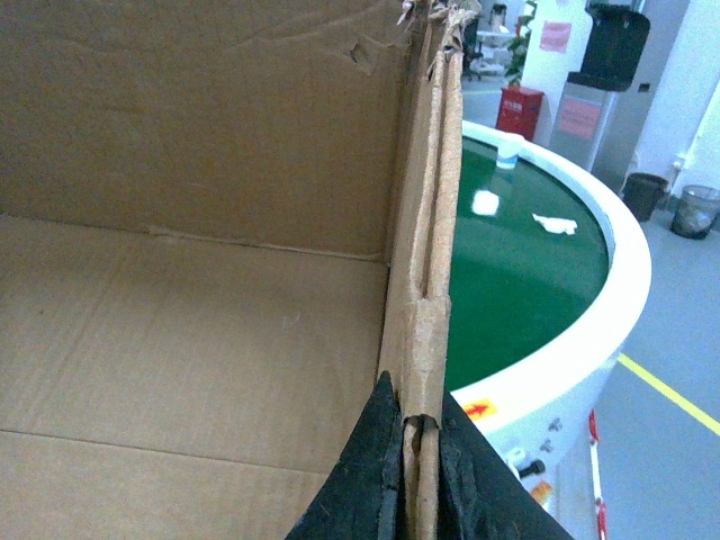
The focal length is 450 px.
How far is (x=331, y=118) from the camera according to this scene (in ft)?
0.751

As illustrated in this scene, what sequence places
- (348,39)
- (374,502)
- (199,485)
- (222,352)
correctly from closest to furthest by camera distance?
(374,502) < (348,39) < (199,485) < (222,352)

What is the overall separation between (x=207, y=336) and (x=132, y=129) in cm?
13.0

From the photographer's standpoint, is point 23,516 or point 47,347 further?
point 47,347

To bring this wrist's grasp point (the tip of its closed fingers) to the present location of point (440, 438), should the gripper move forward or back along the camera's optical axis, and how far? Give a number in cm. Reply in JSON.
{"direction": "back", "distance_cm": 2.8}

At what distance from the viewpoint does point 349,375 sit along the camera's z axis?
10.85 inches

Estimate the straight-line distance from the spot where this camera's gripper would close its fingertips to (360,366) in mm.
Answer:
181

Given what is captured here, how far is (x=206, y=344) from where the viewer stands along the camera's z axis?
0.287 m

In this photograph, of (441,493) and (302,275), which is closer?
(441,493)

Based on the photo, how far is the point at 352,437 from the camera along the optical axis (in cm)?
7.3

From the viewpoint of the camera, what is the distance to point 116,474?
24.0cm

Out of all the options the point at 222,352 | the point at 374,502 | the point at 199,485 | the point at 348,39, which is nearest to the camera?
the point at 374,502

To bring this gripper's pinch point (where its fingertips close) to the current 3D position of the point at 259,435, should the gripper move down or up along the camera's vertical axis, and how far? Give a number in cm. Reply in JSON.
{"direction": "down", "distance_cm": 6.6}

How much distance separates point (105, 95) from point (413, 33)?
0.528 feet

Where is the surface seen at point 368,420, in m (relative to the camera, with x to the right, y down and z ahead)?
(0.000, 0.024, 0.076)

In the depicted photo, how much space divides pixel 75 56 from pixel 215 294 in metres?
0.154

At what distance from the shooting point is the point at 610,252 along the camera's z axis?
881 millimetres

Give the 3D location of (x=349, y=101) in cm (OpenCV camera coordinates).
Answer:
(-0.9, -8.7, 22.0)

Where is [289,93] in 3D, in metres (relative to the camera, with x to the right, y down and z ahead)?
(-0.038, -0.091, 0.220)

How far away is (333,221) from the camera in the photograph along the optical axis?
0.972 ft

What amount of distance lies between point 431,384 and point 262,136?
0.202 metres

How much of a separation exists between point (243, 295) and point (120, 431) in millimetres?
108

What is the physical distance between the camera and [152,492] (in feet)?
0.772

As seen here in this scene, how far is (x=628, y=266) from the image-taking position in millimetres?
782

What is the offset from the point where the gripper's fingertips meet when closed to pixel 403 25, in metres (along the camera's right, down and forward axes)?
(0.006, -0.130, 0.088)

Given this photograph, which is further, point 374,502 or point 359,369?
point 359,369

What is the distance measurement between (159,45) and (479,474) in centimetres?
22.7
